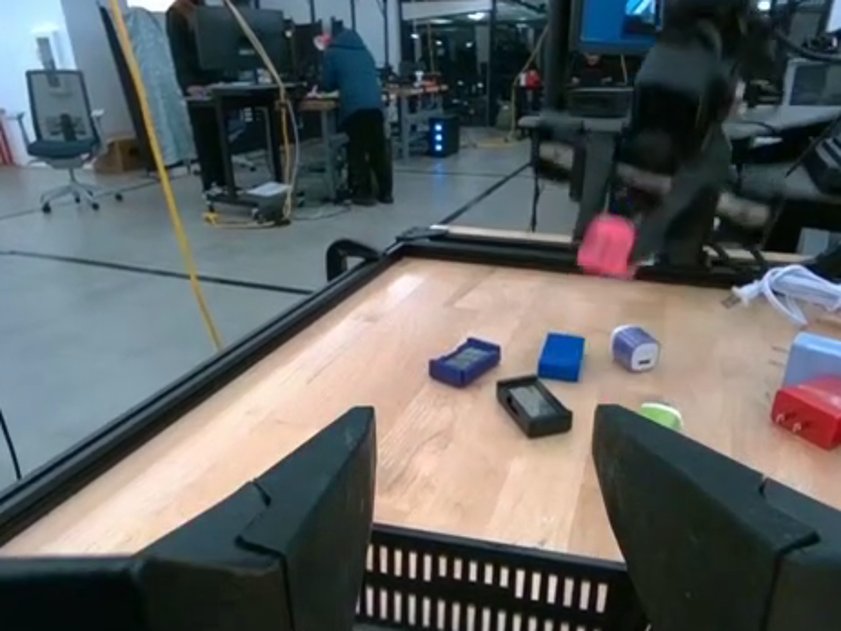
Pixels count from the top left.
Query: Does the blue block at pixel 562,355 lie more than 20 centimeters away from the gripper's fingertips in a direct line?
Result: Yes.
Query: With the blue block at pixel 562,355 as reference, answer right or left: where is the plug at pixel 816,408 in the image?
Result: Right.
